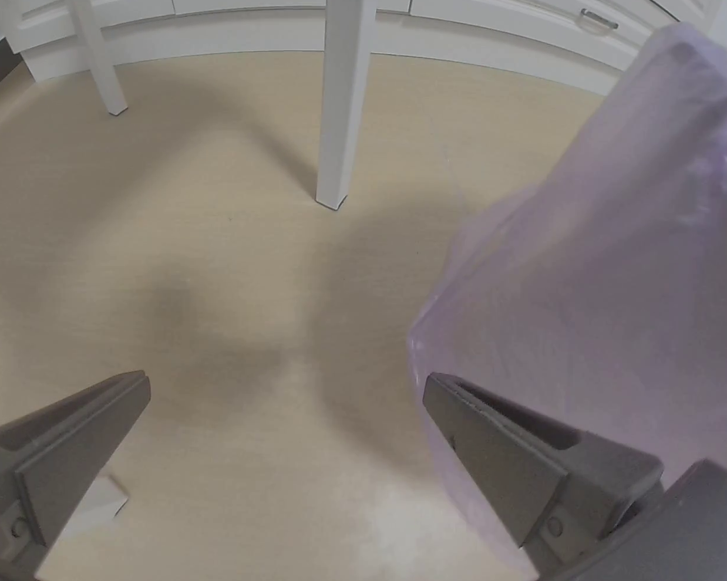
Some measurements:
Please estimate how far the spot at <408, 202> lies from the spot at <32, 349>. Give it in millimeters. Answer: 408
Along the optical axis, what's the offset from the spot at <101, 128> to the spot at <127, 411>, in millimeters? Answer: -215
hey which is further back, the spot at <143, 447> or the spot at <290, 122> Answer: spot at <290, 122>
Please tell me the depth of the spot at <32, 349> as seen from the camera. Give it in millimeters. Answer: 177
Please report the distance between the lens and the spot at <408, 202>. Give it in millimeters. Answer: 322
